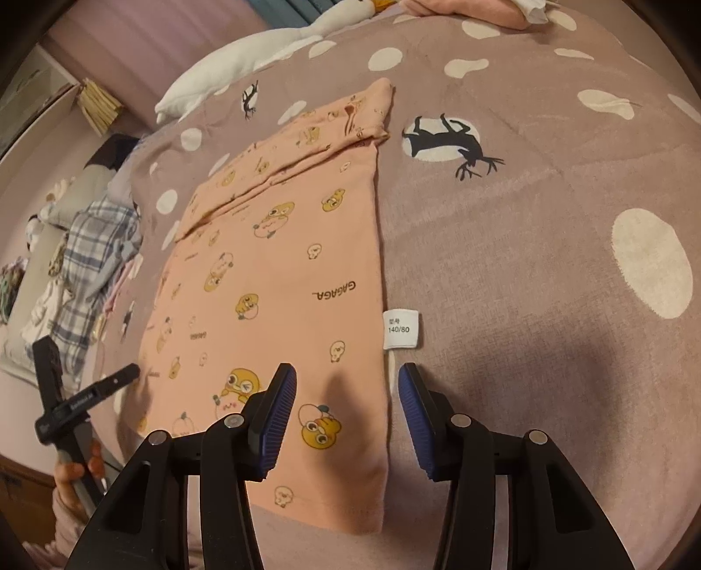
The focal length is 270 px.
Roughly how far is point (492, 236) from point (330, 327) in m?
0.11

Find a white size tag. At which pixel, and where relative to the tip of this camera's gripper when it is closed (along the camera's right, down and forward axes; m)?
(401, 329), offset (0.025, -0.022, 0.006)

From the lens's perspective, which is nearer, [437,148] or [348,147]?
[437,148]

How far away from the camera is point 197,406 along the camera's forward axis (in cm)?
18.9

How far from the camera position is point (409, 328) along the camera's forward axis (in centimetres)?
13.4

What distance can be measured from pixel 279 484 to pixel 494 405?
4.84 inches

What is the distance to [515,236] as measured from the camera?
12.7 centimetres

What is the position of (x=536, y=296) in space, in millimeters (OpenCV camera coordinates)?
(90, -2, 110)

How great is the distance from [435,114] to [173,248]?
1.498ft

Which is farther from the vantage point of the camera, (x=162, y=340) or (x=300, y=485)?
(x=162, y=340)

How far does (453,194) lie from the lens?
15.8 cm

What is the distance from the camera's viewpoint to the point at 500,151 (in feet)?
0.51

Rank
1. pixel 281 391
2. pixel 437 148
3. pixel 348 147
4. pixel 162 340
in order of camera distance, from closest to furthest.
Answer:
pixel 281 391 → pixel 437 148 → pixel 348 147 → pixel 162 340

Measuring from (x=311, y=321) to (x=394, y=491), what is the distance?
11.2cm

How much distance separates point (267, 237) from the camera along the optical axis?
240 mm

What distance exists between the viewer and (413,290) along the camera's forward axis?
14.5 centimetres

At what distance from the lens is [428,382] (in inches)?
4.72

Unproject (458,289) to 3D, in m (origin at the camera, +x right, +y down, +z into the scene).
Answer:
(0.056, -0.006, 0.132)
